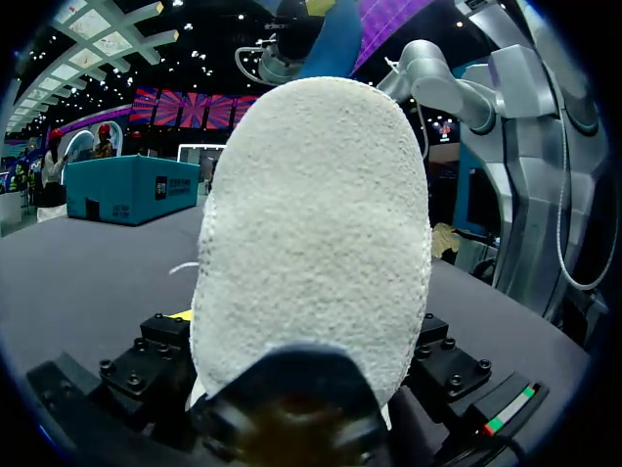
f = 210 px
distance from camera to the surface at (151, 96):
342.3 centimeters
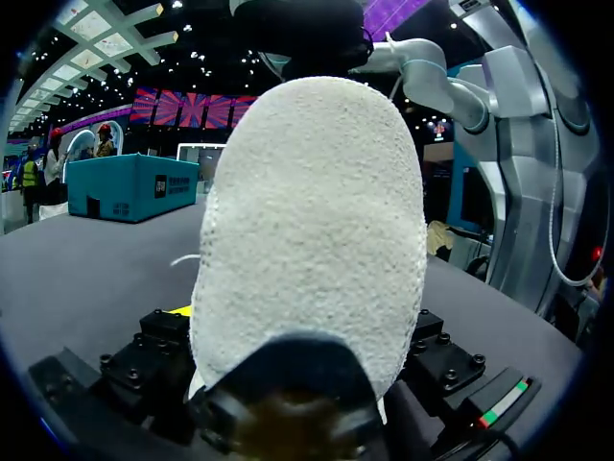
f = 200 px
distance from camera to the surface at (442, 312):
15.9 centimeters
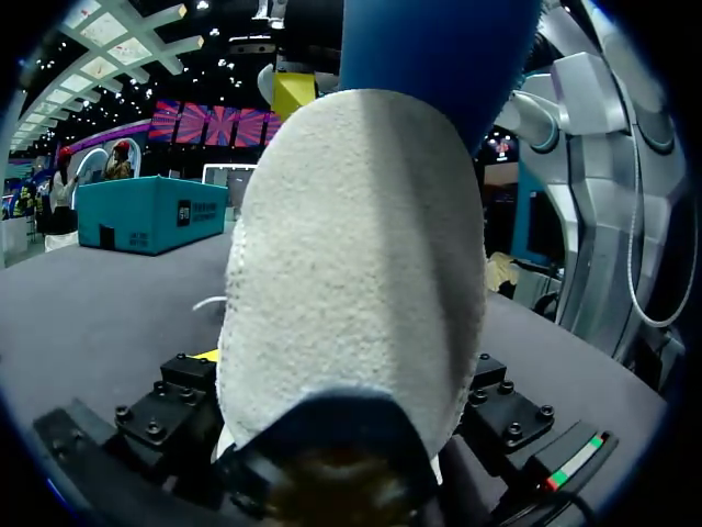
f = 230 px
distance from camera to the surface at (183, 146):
387.4 centimeters
